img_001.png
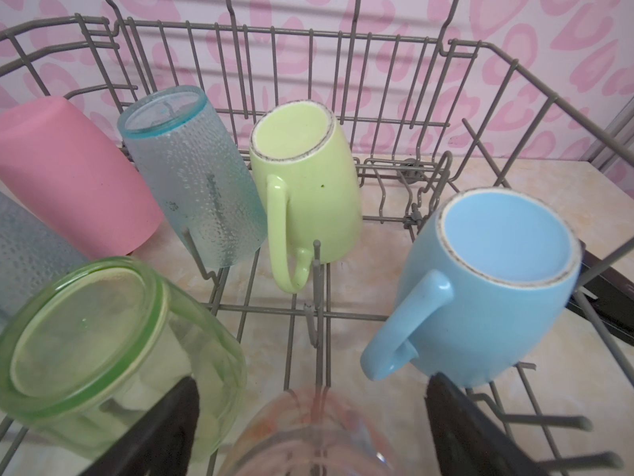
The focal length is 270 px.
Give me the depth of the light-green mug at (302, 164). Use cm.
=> 16.0 centimeters
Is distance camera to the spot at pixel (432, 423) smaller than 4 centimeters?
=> Nope
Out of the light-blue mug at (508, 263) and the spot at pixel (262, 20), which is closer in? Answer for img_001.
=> The light-blue mug at (508, 263)
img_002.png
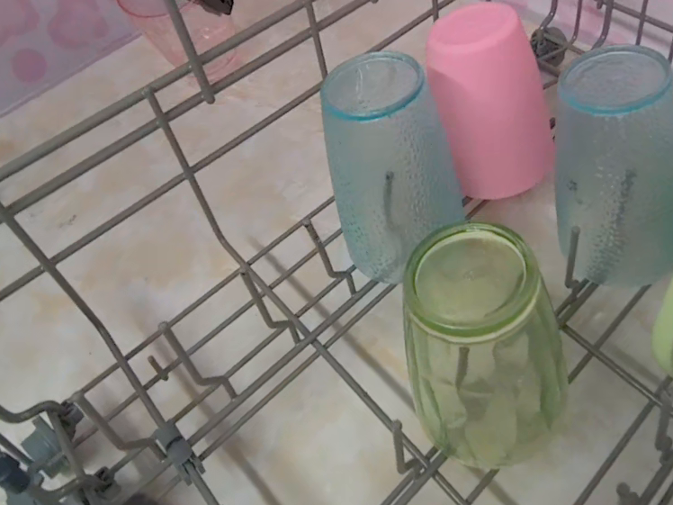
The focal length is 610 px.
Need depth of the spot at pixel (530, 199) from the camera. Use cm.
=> 44.3 centimeters
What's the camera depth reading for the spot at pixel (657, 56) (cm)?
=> 28.7 centimeters
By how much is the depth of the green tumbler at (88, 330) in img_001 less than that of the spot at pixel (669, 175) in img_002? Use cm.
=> 19.0 centimeters
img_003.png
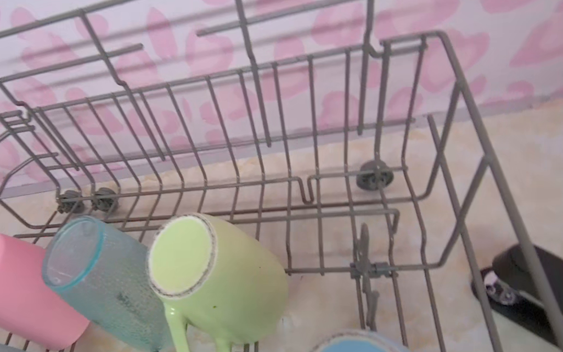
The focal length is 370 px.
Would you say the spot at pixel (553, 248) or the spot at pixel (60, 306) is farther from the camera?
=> The spot at pixel (553, 248)
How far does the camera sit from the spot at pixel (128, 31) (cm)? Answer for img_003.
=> 40.5 centimeters
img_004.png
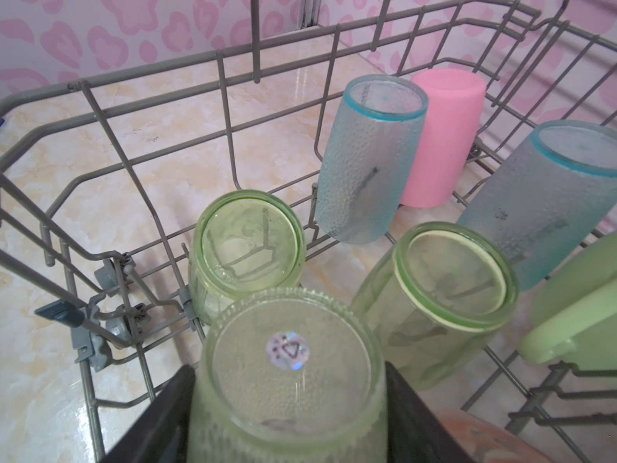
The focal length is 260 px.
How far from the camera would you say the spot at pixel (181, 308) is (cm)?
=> 23.0 centimeters
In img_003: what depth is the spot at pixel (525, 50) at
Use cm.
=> 47.9 centimeters
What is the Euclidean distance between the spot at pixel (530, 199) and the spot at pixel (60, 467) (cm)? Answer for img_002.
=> 33.9 centimeters
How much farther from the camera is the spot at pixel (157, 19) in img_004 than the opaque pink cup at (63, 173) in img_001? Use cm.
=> 27.8 centimeters
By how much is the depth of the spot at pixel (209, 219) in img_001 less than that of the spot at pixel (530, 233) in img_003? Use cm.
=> 19.9 centimeters
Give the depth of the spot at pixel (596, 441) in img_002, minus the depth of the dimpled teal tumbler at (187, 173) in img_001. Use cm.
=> 17.0 centimeters
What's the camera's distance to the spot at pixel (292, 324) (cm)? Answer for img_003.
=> 35.0 centimeters
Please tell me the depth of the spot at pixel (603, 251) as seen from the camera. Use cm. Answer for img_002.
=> 32.9 centimeters
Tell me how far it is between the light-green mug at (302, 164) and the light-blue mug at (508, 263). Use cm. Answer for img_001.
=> 11.3 centimeters
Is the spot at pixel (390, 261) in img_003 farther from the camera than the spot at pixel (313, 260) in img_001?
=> Yep
